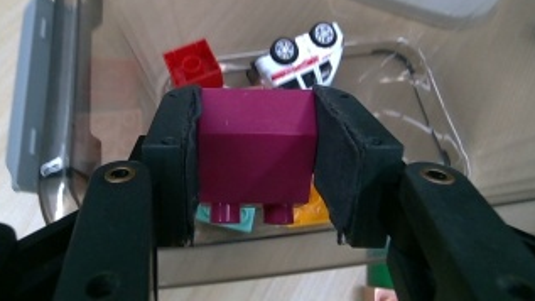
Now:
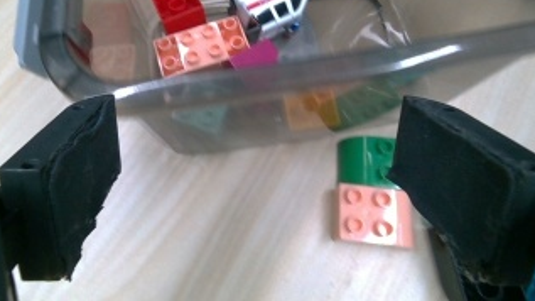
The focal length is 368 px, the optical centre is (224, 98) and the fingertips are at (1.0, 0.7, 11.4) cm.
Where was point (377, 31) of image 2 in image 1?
[408, 96]
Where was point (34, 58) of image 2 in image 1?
[29, 180]
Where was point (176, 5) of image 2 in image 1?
[190, 66]
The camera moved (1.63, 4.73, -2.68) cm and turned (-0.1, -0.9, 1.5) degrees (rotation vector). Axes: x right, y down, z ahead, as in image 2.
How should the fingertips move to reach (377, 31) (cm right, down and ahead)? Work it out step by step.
In image 1: (408, 96)
Lens distortion: small
Corrected for the turn = (408, 96) rotated by (0.1, 0.9, -1.5) degrees = (415, 90)
Disparity in y = 90 - 31 = 59 px
Pixels from centre = 90 - 98 = -8 px
Depth = (focal length × move down - pixels from centre × move ahead) / disparity = (368 × 4.73 - (-8) × (-2.68)) / 59 = (1740.64 - 21.44) / 59 = 1719.2 / 59 = 29.1 cm
Right of the camera = (x - centre x) × depth / focal length = (377 - 224) × 29.1 / 368 = 12.1 cm
Down from the camera = (y - centre y) × depth / focal length = (31 - 98) × 29.1 / 368 = -5.3 cm
Offset = (right, down, depth) - fingertips = (12.1, -5.3, 29.1) - (1.0, 0.7, 11.4) = (11.1, -6.0, 17.7) cm
Between the fingers? no
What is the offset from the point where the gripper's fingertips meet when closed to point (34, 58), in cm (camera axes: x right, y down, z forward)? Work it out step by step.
In image 1: (29, 180)
Lens distortion: small
Corrected for the turn = (29, 180) rotated by (0.1, 0.9, -1.5) degrees = (39, 184)
Disparity in y = 184 - 58 = 126 px
Pixels from centre = 184 - 98 = 86 px
Depth = (focal length × move down - pixels from centre × move ahead) / disparity = (368 × 4.73 - 86 × (-2.68)) / 126 = (1740.64 - (-230.48)) / 126 = 1971.12 / 126 = 15.6 cm
Right of the camera = (x - centre x) × depth / focal length = (34 - 224) × 15.6 / 368 = -8.1 cm
Down from the camera = (y - centre y) × depth / focal length = (58 - 98) × 15.6 / 368 = -1.7 cm
Offset = (right, down, depth) - fingertips = (-8.1, -1.7, 15.6) - (1.0, 0.7, 11.4) = (-9.1, -2.4, 4.2) cm
Between the fingers? no
